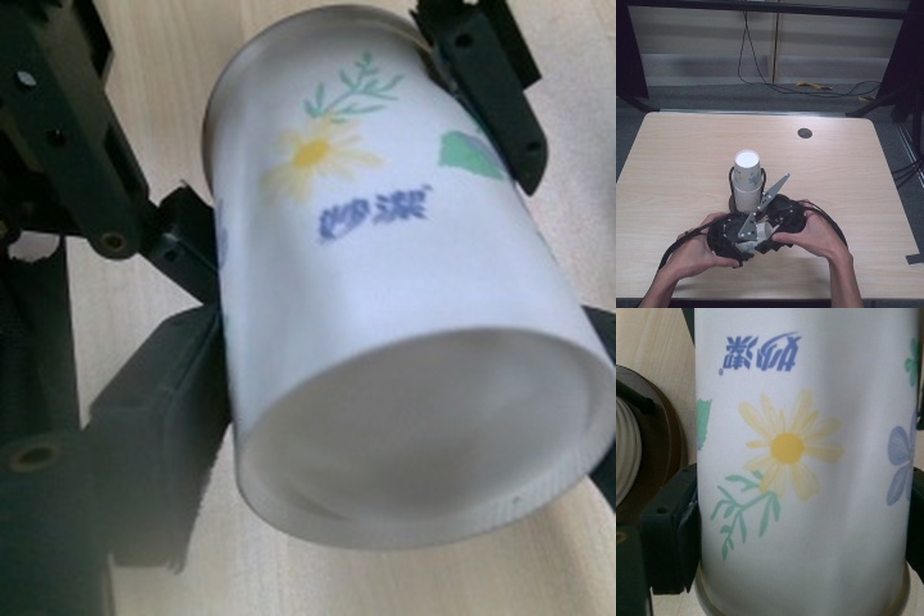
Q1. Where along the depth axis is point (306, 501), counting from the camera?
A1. About 0.071 metres

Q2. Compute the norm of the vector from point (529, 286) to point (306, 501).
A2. About 0.038 metres

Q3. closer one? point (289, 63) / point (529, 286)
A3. Point (529, 286)

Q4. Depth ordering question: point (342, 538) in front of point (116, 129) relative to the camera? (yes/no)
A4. Yes

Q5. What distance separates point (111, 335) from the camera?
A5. About 0.187 metres

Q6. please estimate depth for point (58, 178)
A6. About 0.101 metres

